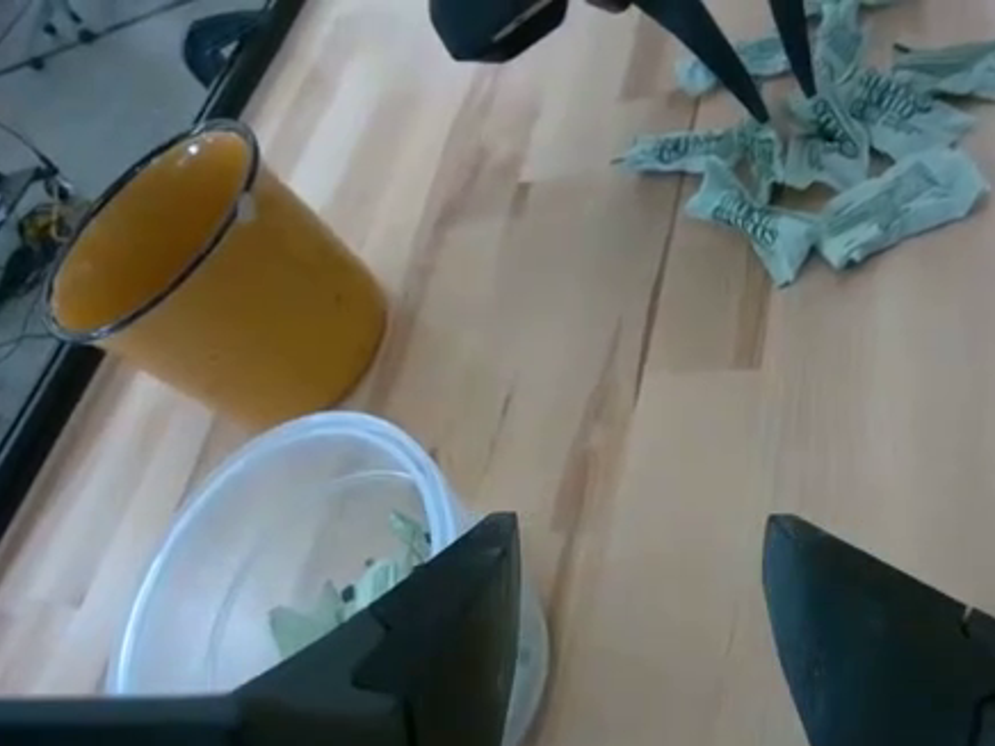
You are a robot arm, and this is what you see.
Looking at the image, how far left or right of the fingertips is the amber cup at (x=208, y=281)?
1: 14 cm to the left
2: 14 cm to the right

1

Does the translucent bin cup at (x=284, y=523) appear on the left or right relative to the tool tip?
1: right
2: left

2

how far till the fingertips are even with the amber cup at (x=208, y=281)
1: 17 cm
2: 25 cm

1

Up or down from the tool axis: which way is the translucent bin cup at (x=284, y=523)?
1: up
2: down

2

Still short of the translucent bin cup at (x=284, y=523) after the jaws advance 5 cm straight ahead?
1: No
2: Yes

2

